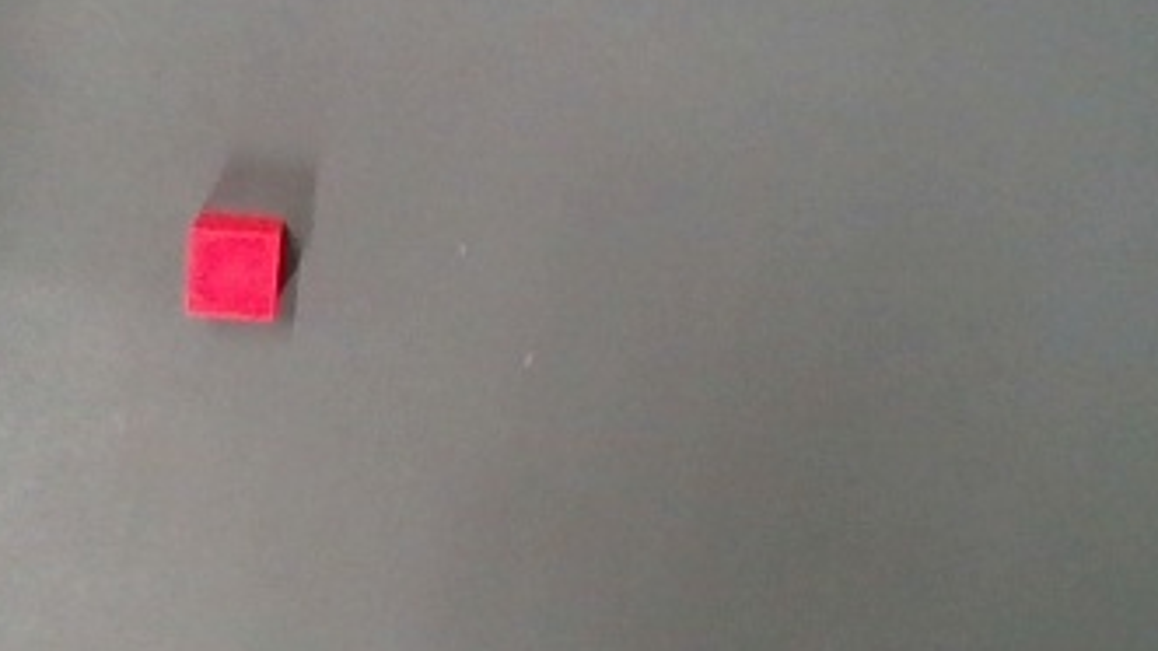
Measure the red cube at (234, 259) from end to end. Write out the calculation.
Physical size ≈ 4.2 cm
Edge pixels: (230, 321), (238, 216)
Apparent size = √((238 − 230)² + (321 − 216)²) = 105 px
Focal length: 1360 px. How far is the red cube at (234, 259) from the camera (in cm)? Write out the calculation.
Distance = focal length × physical size / apparent size = 1360 × 4.2 / 105 = 54.4 cm
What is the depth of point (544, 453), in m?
0.602
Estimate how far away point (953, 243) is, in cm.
58.5
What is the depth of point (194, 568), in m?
0.610
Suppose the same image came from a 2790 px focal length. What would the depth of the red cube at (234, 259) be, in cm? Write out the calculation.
Distance = focal length × physical size / apparent size = 2790 × 4.2 / 105 = 111.6 cm
